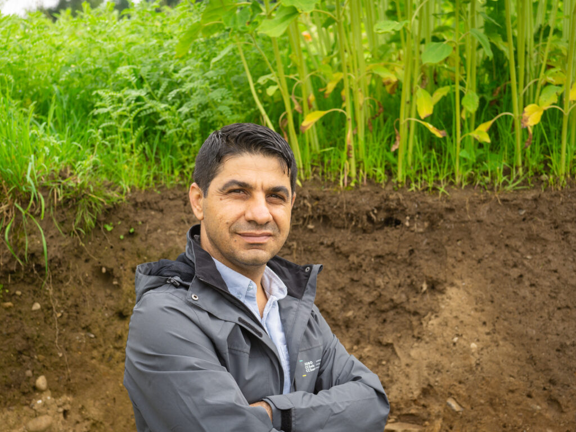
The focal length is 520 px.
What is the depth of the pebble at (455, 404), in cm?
300.2
